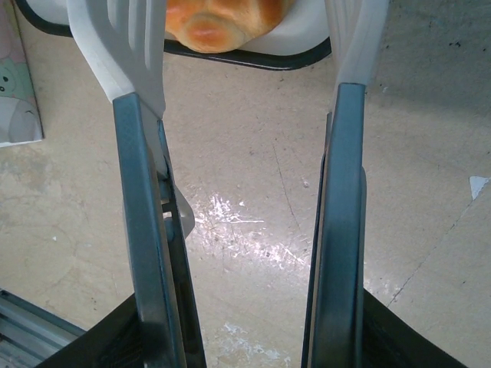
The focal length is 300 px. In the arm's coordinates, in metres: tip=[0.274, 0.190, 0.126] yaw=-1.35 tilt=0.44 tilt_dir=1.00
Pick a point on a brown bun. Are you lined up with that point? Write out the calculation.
Brown bun: pixel (207, 26)
Spot straight below the gripper: (305, 199)
Offset right in the image ≈ -0.052 m
Offset up in the image ≈ 0.106 m
Image right, in the arm's axes = (cos(yaw), sin(yaw)) = (cos(-1.35), sin(-1.35)) = (0.219, -0.976)
Image up, in the arm's axes = (-sin(yaw), cos(yaw)) = (0.976, 0.219)
Move = offset right * image right + offset up * image up = -0.052 * (0.219, -0.976) + 0.106 * (0.976, 0.219) = (0.092, 0.074) m
New position = tip + move = (0.274, 0.190) + (0.092, 0.074) = (0.366, 0.264) m
Length of the move = sqrt(0.092^2 + 0.074^2) = 0.118 m
Lined up (within 0.02 m)? 0.118 >= 0.02, so no
